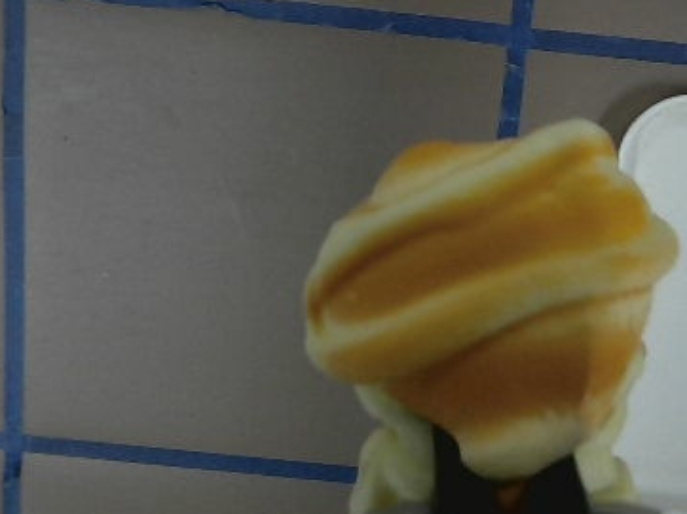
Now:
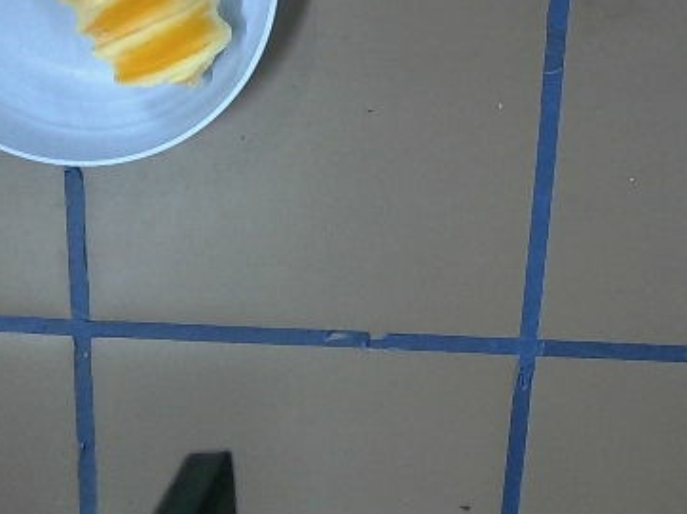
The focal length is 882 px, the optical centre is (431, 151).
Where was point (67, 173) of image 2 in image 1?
out of view
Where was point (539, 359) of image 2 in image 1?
[27, 455]
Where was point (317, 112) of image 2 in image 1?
out of view
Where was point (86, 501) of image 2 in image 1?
out of view
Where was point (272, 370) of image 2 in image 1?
out of view
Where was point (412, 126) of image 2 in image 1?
out of view
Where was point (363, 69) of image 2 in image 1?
out of view
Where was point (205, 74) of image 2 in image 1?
out of view
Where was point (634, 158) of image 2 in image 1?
[108, 252]
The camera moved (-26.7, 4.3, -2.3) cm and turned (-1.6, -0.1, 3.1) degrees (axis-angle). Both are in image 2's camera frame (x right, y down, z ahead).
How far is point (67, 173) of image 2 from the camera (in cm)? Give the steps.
Same point in image 1: out of view, so can't triangulate
Depth ≈ 46.7 cm
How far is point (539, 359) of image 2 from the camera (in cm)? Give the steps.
Same point in image 1: (27, 455)
Lens distortion: small
Without the rotation = (27, 455) rotated by (1.6, 0.1, -3.1) degrees = (49, 449)
Parallax in x = 49 − 539 = -490 px
Pixels from centre = 49 − 431 = -382 px
Depth = (focal length × move right − pixels from centre × move ahead) ÷ parallax = (882 × (-26.7) − (-382) × (-2.3)) ÷ (-490) = (-23549.4 − 878.6) ÷ (-490) = -24428 ÷ (-490) = 49.9 cm
